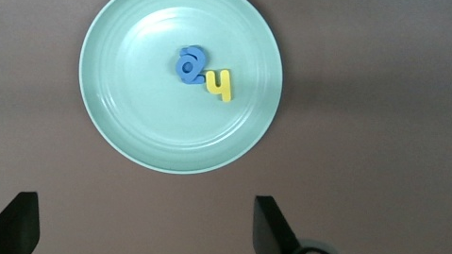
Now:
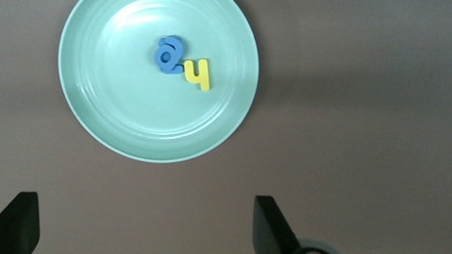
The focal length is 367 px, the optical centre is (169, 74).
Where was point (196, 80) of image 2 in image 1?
[218, 91]
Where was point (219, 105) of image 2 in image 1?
[241, 116]
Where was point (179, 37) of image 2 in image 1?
[201, 47]
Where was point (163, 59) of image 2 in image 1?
[185, 70]
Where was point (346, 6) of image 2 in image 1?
[372, 17]
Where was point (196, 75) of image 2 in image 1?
[218, 85]
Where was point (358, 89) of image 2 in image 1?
[382, 101]
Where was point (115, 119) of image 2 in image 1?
[135, 129]
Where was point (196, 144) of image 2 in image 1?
[217, 156]
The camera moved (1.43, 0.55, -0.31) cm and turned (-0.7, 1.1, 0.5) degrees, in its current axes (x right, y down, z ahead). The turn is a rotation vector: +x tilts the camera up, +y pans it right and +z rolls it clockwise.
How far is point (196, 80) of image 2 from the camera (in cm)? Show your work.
Same point in image 1: (218, 91)
Lens distortion: small
Without the rotation = (218, 91) rotated by (0.7, -1.1, -0.5) degrees = (211, 86)
Parallax in x = 211 - 196 = 15 px
Pixels from centre = 211 - 169 = 42 px
Depth = (focal length · move right - pixels from centre · move ahead) / parallax = (367 · 1.43 - 42 · (-0.31)) / 15 = (524.81 - (-13.02)) / 15 = 537.83 / 15 = 35.9 cm
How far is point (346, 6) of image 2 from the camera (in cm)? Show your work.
Same point in image 1: (372, 17)
Lens distortion: small
Without the rotation = (372, 17) rotated by (0.7, -1.1, -0.5) degrees = (363, 11)
Parallax in x = 363 - 346 = 17 px
Pixels from centre = 363 - 169 = 194 px
Depth = (focal length · move right - pixels from centre · move ahead) / parallax = (367 · 1.43 - 194 · (-0.31)) / 17 = (524.81 - (-60.14)) / 17 = 584.95 / 17 = 34.4 cm
